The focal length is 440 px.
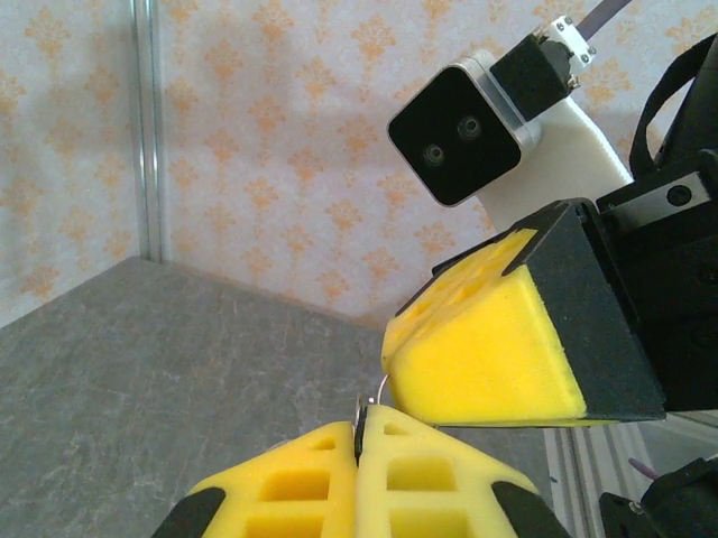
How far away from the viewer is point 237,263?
780mm

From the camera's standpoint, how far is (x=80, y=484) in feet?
1.330

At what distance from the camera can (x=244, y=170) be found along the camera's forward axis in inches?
27.52

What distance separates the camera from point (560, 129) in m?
0.154

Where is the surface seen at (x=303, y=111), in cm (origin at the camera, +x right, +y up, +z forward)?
(-7.2, 22.8, 63.2)

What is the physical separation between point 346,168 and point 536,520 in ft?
2.047

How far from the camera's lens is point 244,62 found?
24.63 inches

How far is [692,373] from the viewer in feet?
0.390

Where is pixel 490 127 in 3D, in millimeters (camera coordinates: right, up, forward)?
(46, 48, 148)

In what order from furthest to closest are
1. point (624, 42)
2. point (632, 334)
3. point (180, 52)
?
point (180, 52)
point (624, 42)
point (632, 334)

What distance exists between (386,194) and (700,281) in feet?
1.789

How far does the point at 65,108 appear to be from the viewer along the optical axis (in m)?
0.572

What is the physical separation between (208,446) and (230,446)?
0.076 feet

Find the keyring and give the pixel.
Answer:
(379,399)

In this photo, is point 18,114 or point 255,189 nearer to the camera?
point 18,114

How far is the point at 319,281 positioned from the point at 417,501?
2.269ft

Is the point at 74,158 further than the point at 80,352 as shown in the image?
Yes

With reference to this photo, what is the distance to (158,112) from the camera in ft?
2.265
